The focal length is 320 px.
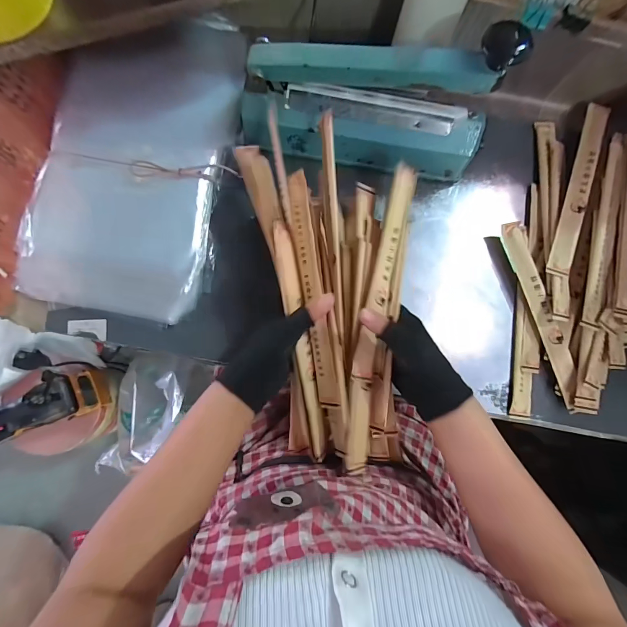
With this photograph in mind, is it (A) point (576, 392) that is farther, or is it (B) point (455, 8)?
(A) point (576, 392)

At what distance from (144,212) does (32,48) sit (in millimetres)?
180

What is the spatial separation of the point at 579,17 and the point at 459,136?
0.578 ft

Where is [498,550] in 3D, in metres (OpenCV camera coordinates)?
(0.165, 0.212, 0.290)

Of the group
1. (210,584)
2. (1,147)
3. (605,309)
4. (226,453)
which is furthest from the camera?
(605,309)

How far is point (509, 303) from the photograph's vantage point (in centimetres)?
45.3

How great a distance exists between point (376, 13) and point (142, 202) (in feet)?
1.259

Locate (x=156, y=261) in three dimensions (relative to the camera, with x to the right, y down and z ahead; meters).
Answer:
(-0.200, -0.066, 0.413)

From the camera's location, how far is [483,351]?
44.8 cm

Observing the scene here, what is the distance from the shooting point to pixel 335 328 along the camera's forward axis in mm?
378

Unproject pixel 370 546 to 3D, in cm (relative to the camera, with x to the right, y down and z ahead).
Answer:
(3.7, 15.3, 21.3)

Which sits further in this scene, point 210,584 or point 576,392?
point 576,392

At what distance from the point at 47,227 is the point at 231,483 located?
0.389 m

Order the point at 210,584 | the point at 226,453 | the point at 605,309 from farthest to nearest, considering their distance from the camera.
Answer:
the point at 605,309 > the point at 226,453 > the point at 210,584

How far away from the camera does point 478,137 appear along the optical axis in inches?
15.81

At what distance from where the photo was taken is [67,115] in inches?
16.77

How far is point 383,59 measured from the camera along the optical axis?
0.342 meters

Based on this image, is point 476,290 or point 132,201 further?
point 476,290

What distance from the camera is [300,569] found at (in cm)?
19.8

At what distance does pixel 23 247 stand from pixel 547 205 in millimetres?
691

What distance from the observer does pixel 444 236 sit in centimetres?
45.8

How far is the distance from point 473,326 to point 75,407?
0.719 meters

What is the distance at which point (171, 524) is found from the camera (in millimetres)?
287
